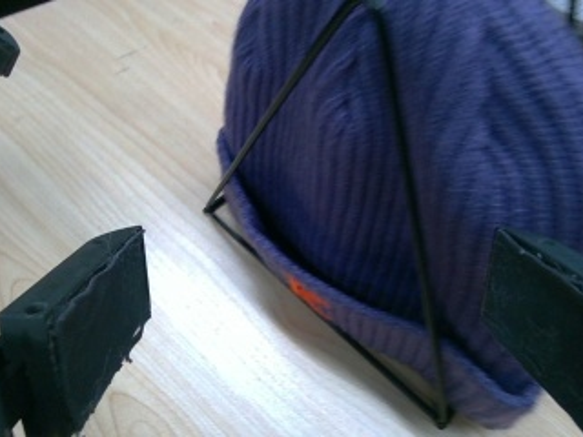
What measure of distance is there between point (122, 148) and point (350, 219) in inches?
8.42

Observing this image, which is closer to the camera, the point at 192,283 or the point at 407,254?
the point at 407,254

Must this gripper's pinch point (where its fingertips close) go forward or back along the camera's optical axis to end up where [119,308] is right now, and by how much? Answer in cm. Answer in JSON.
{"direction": "back", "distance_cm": 3.5}

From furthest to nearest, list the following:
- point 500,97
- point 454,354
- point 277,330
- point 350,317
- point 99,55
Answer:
1. point 99,55
2. point 277,330
3. point 350,317
4. point 454,354
5. point 500,97

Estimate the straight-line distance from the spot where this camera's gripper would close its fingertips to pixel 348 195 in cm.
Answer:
6.2

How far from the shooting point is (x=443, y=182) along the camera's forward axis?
0.441 feet

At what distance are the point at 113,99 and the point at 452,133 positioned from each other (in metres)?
0.308

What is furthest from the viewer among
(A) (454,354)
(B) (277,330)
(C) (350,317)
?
(B) (277,330)

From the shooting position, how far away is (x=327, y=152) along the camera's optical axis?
16.3cm

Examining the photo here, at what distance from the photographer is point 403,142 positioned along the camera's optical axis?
0.451 feet

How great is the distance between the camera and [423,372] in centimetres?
19.5

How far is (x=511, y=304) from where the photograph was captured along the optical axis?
0.282 ft

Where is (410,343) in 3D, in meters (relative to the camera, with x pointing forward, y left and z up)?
(0.176, -0.053, -0.055)

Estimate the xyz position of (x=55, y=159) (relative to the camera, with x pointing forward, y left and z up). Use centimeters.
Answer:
(29.9, 18.2, 4.6)

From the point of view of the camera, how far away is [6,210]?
269 mm

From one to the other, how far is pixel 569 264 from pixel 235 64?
0.168 m

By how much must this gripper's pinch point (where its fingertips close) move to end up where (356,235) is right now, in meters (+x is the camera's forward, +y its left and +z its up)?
(0.067, -0.023, -0.001)

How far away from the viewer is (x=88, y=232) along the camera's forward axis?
261 millimetres

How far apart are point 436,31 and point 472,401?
14.9 centimetres

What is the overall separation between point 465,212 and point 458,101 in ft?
0.120

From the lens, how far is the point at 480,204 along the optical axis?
132mm

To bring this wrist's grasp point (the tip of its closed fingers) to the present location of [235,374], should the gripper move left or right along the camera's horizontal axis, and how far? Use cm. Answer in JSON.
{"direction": "left", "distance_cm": 3.6}

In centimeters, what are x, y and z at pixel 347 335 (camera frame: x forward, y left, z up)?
(22.6, -3.1, -6.7)

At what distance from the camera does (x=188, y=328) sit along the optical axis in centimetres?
22.6

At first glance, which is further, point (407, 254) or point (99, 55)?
point (99, 55)

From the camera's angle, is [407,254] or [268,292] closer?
[407,254]

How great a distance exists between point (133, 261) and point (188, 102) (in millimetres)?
288
